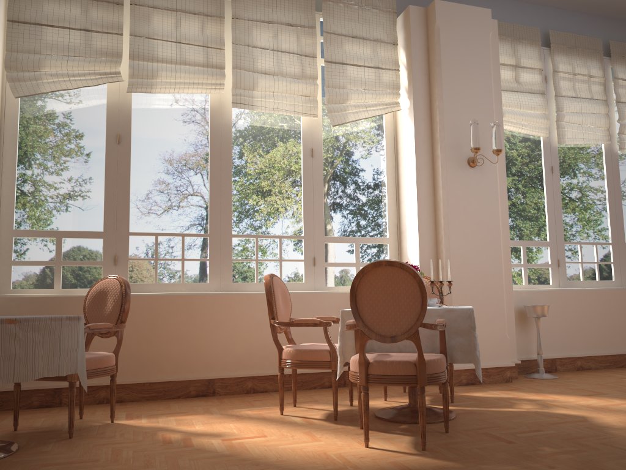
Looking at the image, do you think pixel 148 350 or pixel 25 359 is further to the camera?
pixel 148 350

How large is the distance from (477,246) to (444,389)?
6.86 feet

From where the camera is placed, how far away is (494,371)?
4.71m

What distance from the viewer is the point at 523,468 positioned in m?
2.33

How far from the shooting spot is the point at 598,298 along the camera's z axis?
18.3 ft

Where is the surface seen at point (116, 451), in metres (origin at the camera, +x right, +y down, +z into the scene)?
(-0.99, 1.05, 2.72)

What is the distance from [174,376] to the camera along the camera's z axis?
422 cm

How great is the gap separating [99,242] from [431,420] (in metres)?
2.84

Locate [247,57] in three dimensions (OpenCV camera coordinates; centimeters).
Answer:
(-56, -158, 464)

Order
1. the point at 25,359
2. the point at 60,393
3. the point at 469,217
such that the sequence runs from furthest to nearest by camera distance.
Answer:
the point at 469,217, the point at 60,393, the point at 25,359

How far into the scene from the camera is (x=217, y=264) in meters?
4.57

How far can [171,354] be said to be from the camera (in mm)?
4231

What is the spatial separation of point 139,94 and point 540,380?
4258mm

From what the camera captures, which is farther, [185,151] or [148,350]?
[185,151]

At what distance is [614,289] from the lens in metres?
5.66

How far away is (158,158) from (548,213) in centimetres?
396

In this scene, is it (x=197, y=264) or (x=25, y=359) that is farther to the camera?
(x=197, y=264)

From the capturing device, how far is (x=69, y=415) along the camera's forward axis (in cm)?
301

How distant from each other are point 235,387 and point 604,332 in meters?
3.82

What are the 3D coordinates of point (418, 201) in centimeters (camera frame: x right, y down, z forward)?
(94, -36, 483)

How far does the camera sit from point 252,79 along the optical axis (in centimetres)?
463

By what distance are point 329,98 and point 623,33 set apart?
408 centimetres

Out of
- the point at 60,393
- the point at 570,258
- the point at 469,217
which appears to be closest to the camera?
the point at 60,393
